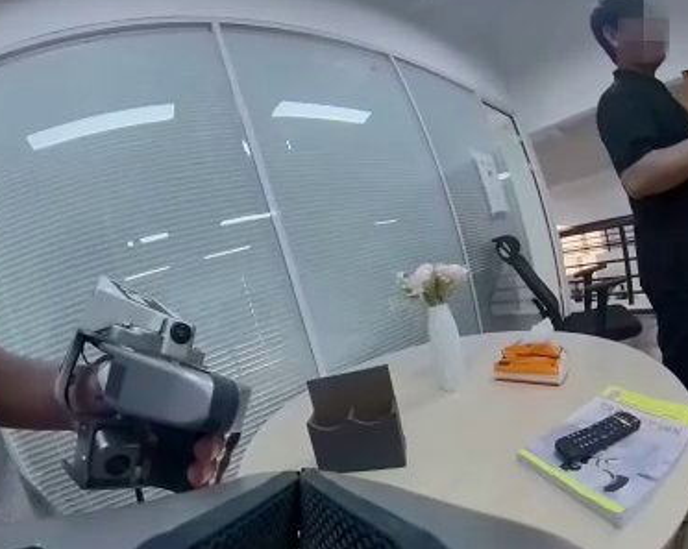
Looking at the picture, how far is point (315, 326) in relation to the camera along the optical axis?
3.338 ft

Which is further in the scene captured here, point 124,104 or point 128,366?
point 124,104

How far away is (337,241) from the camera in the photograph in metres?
1.15

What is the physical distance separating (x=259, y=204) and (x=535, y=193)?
3054mm

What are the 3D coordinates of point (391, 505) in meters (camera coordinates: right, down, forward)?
(0.016, 0.065, 0.064)

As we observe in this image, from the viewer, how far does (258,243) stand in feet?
3.17

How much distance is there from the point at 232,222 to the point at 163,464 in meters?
0.90

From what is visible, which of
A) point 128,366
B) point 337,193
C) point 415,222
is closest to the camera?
point 128,366

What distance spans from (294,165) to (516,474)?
45.62 inches

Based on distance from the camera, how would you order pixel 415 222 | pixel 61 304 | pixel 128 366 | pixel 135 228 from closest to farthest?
pixel 128 366 < pixel 61 304 < pixel 135 228 < pixel 415 222

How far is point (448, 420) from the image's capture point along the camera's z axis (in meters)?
0.51

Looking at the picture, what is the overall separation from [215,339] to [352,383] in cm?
54.5

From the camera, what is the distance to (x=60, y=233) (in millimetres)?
611

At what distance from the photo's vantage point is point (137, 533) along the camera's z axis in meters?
0.04

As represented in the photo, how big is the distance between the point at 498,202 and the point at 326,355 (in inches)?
72.21

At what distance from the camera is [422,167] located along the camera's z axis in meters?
1.59

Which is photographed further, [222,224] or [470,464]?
[222,224]

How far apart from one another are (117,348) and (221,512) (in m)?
0.12

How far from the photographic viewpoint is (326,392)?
48.9 cm

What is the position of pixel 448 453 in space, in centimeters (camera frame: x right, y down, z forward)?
(18.5, 29.0, 40.1)

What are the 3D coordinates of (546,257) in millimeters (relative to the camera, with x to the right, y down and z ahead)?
(2076, -243, 2672)

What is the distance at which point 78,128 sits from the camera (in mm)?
686

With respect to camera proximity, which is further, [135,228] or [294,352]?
[294,352]
